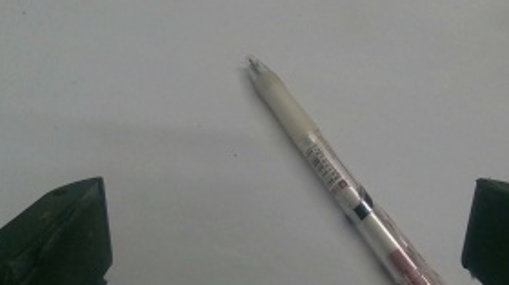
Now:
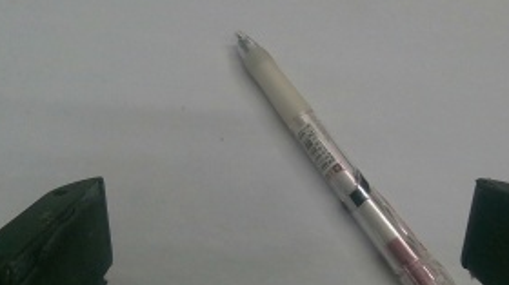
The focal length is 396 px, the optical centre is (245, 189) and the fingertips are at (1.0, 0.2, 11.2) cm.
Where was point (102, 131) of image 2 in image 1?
[123, 145]
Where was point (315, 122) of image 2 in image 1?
[322, 141]
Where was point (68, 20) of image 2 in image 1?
[91, 42]
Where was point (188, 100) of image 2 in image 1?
[203, 118]
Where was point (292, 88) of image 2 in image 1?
[300, 109]
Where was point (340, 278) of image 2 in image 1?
out of view
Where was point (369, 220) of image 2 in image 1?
[372, 232]
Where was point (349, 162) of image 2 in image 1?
[354, 179]
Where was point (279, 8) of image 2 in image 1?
[286, 33]
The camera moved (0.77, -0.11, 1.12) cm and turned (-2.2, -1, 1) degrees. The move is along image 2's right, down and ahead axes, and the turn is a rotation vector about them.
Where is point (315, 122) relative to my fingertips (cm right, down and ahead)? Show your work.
Same point in image 1: (322, 141)
Lens distortion: small
Corrected for the turn = (322, 141) rotated by (2.2, 1, -1) degrees = (329, 124)
Parallax in x = 329 - 315 = 14 px
Pixels from centre = 329 - 245 = 84 px
Depth = (focal length * move right - pixels from centre * move ahead) / parallax = (396 * 0.77 - 84 * 1.12) / 14 = (304.92 - 94.08) / 14 = 210.84 / 14 = 15.1 cm
Right of the camera = (x - centre x) * depth / focal length = (315 - 245) * 15.1 / 396 = 2.7 cm
Down from the camera = (y - centre y) * depth / focal length = (122 - 189) * 15.1 / 396 = -2.6 cm
Offset = (right, down, depth) - fingertips = (2.7, -2.6, 15.1) - (1.0, 0.2, 11.2) = (1.7, -2.8, 3.9) cm
Between the fingers? no
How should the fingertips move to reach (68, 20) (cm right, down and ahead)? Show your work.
Same point in image 1: (91, 42)
Lens distortion: small
Corrected for the turn = (91, 42) rotated by (2.2, 1, -1) degrees = (94, 28)
Parallax in x = 94 - 68 = 26 px
Pixels from centre = 94 - 245 = -151 px
Depth = (focal length * move right - pixels from centre * move ahead) / parallax = (396 * 0.77 - (-151) * 1.12) / 26 = (304.92 - (-169.12)) / 26 = 474.04 / 26 = 18.2 cm
Right of the camera = (x - centre x) * depth / focal length = (68 - 245) * 18.2 / 396 = -8.1 cm
Down from the camera = (y - centre y) * depth / focal length = (20 - 189) * 18.2 / 396 = -7.8 cm
Offset = (right, down, depth) - fingertips = (-8.1, -7.8, 18.2) - (1.0, 0.2, 11.2) = (-9.1, -8.0, 7.0) cm
Between the fingers? no
